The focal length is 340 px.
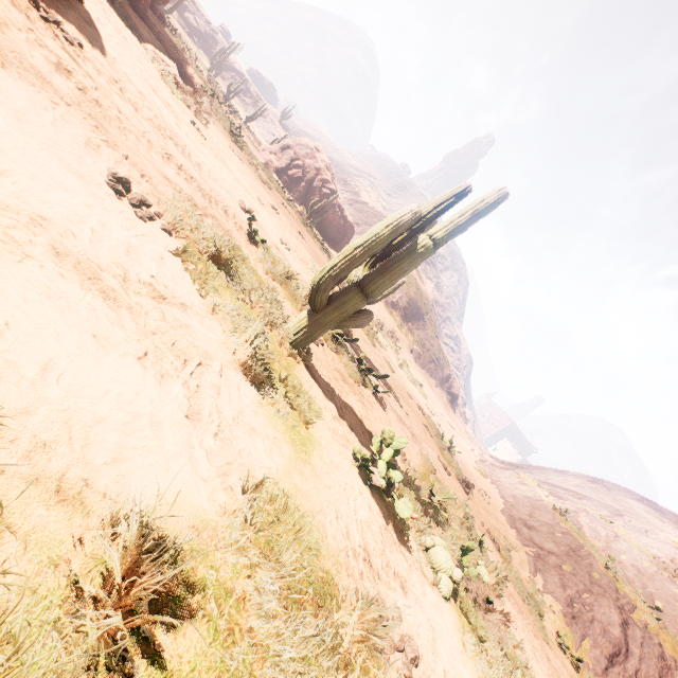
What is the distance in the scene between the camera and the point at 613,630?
1041 cm

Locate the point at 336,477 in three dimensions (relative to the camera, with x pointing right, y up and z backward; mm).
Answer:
(-26, -1371, -3361)

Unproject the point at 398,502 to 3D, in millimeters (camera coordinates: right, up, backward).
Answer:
(663, -1813, -3756)

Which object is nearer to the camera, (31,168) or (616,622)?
(31,168)

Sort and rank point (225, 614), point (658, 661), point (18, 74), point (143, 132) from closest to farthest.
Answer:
point (225, 614), point (18, 74), point (143, 132), point (658, 661)

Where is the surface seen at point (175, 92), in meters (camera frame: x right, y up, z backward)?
(-4.40, 6.62, -9.11)

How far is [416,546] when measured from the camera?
4.04 metres

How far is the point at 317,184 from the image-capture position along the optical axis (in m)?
30.9

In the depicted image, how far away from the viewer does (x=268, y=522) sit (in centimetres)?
196

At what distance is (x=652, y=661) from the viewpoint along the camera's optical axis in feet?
33.8

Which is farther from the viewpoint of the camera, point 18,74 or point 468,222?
point 468,222

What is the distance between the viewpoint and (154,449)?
1.74 m

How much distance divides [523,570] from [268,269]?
12.4 metres

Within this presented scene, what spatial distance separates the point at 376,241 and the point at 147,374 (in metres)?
3.03

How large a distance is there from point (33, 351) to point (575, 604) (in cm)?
1525

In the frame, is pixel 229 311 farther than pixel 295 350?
No

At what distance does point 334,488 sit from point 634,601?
15.7m

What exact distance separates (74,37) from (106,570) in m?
6.50

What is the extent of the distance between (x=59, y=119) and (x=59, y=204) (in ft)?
4.52

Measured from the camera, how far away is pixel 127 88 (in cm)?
554

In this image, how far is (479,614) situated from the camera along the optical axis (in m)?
4.38

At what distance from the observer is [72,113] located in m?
3.27

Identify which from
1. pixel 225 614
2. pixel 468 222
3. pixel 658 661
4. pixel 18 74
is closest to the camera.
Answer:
pixel 225 614
